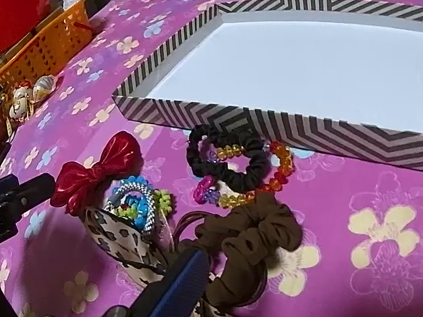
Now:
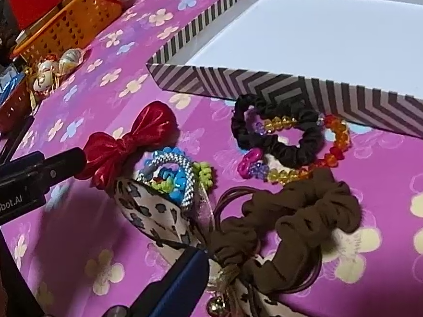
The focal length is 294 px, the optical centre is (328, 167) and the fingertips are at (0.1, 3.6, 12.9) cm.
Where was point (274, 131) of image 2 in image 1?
[226, 159]
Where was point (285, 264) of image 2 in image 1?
[232, 280]
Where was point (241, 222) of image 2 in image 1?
[194, 244]
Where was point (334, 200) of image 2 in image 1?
[275, 222]
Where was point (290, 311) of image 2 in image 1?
out of view
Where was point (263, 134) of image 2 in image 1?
[216, 162]
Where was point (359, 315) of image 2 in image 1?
out of view
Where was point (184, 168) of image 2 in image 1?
[145, 195]
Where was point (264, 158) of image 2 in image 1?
[216, 185]
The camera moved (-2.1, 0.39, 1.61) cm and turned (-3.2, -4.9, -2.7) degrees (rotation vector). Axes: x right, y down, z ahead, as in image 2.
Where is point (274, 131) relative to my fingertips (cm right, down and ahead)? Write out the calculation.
In image 1: (226, 159)
Lens distortion: too large to triangulate
Estimated depth ≈ 21.0 cm
Right of the camera = (x - centre x) * depth / focal length = (274 - 328) * 21.0 / 294 = -3.9 cm
Down from the camera = (y - centre y) * depth / focal length = (131 - 167) * 21.0 / 294 = -2.6 cm
From the fingertips = (right, down, depth) - fingertips = (-3.9, -2.6, 21.0) - (0.1, 3.6, 12.9) = (-4.0, -6.2, 8.1) cm
Between the fingers? no
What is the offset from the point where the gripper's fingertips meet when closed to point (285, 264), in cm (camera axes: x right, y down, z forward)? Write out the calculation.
In image 1: (232, 280)
Lens distortion: too large to triangulate
Estimated depth ≈ 13.2 cm
Right of the camera ≈ -2.0 cm
Down from the camera ≈ 4.6 cm
From the fingertips = (right, down, depth) - fingertips = (-2.0, 4.6, 13.2) - (0.1, 3.6, 12.9) = (-2.1, 1.0, 0.3) cm
Between the fingers? maybe
